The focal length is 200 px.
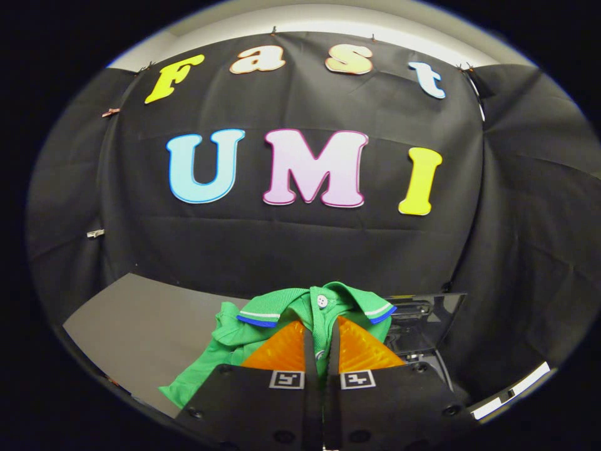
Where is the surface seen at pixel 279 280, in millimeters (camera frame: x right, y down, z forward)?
(-92, 264, 829)

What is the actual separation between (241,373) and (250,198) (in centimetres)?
72.6

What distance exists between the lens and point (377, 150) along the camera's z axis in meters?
0.67

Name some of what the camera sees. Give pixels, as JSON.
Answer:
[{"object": "green polo shirt", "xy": [270, 319]}, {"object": "grey table", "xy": [138, 313]}]

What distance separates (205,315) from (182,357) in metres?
0.17

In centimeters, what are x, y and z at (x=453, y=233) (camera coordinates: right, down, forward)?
(67.7, 3.6, 73.0)

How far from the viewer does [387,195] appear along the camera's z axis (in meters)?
0.71

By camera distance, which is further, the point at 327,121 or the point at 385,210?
the point at 385,210

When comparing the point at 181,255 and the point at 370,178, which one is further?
the point at 181,255

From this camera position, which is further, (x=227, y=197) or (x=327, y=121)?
(x=227, y=197)

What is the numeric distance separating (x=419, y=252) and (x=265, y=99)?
3.107 feet

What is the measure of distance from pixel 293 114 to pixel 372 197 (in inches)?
18.13

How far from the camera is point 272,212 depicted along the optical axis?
0.76 m

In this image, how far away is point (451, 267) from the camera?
776mm

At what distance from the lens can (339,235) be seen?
2.520 feet

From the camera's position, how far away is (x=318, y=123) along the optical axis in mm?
651

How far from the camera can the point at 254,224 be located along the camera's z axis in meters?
0.77

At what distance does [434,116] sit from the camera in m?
0.60
